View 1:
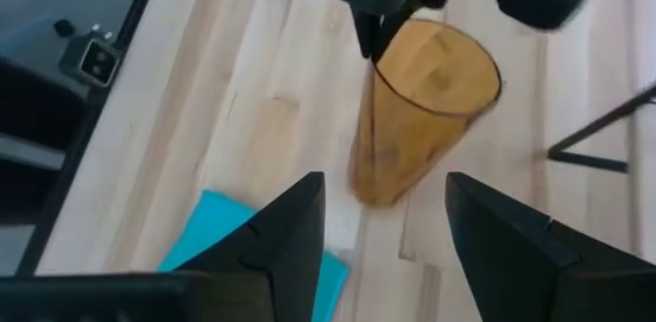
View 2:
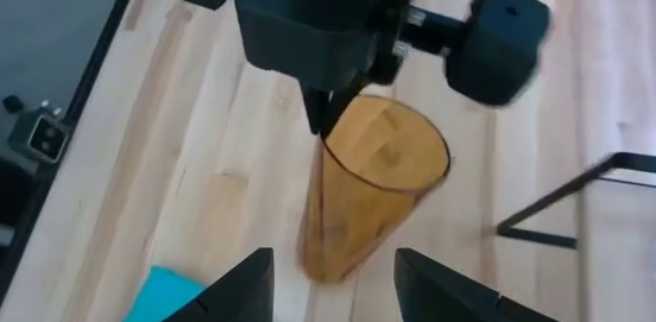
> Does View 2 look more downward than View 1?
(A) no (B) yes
(A) no
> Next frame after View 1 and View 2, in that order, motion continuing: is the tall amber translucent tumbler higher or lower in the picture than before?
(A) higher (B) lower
(B) lower
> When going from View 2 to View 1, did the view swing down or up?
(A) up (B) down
(B) down
